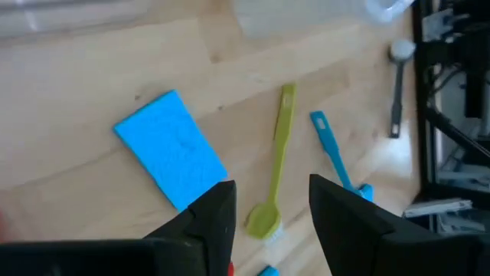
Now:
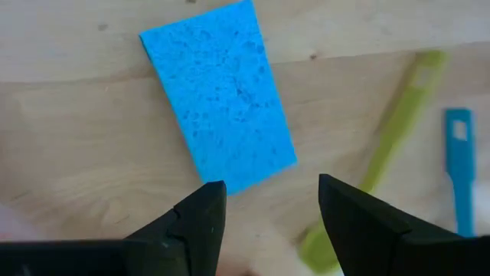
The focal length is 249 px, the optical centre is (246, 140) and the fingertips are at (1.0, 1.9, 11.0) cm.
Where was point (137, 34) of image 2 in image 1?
[112, 128]
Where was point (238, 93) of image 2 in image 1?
[180, 143]
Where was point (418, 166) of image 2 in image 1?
[305, 152]
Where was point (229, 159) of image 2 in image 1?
[183, 185]
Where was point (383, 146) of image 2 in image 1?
[279, 146]
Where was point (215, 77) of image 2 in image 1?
[164, 138]
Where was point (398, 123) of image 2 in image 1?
[282, 131]
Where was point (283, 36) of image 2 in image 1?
[198, 101]
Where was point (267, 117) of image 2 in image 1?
[201, 152]
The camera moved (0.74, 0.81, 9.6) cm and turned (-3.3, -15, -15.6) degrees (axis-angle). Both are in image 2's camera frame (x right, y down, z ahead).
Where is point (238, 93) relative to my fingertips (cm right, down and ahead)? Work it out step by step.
In image 1: (180, 143)
Lens distortion: small
Without the rotation = (180, 143) rotated by (3.3, 15, 15.6) degrees = (249, 120)
Disparity in y = 120 - 93 = 27 px
Pixels from centre = 120 - 140 = -20 px
Depth = (focal length · move down - pixels from centre · move ahead) / disparity = (249 · 0.81 - (-20) · 9.6) / 27 = (201.69 - (-192)) / 27 = 393.69 / 27 = 14.6 cm
Right of the camera = (x - centre x) · depth / focal length = (238 - 246) · 14.6 / 249 = -0.5 cm
Down from the camera = (y - centre y) · depth / focal length = (93 - 140) · 14.6 / 249 = -2.8 cm
Offset = (right, down, depth) - fingertips = (-0.5, -2.8, 14.6) - (1.0, 1.9, 11.0) = (-1.5, -4.7, 3.6) cm
Between the fingers? no
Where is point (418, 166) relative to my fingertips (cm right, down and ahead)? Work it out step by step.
In image 1: (305, 152)
Lens distortion: too large to triangulate
Estimated depth ≈ 23.4 cm
Right of the camera = (x - centre x) · depth / focal length = (418 - 246) · 23.4 / 249 = 16.2 cm
Down from the camera = (y - centre y) · depth / focal length = (166 - 140) · 23.4 / 249 = 2.4 cm
Offset = (right, down, depth) - fingertips = (16.2, 2.4, 23.4) - (1.0, 1.9, 11.0) = (15.2, 0.5, 12.4) cm
Between the fingers? no
